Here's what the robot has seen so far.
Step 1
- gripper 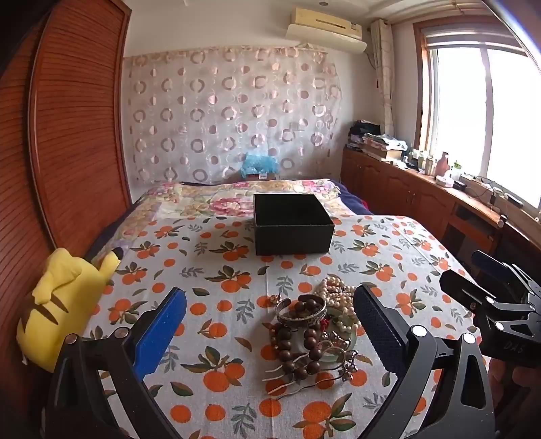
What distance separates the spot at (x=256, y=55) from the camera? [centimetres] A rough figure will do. 153
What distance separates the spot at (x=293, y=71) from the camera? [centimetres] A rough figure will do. 166
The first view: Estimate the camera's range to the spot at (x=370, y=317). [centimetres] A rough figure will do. 8
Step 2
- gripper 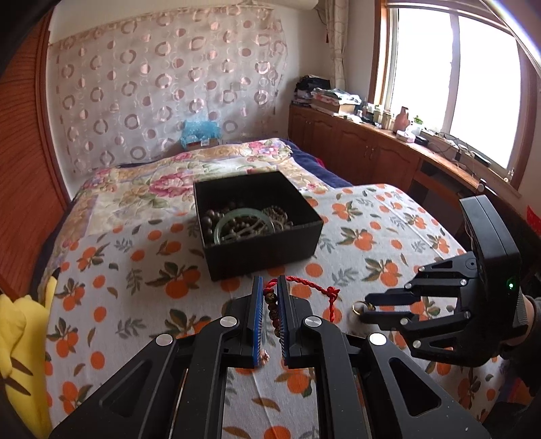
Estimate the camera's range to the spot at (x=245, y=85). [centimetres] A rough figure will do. 164
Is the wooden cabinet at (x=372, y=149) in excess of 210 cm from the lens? no
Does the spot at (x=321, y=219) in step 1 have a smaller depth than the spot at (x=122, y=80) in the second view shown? yes
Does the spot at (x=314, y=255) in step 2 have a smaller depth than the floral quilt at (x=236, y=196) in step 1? yes
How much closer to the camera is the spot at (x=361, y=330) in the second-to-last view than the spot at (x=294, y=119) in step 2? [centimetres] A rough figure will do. 177
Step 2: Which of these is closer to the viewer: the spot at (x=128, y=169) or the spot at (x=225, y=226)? spot at (x=225, y=226)
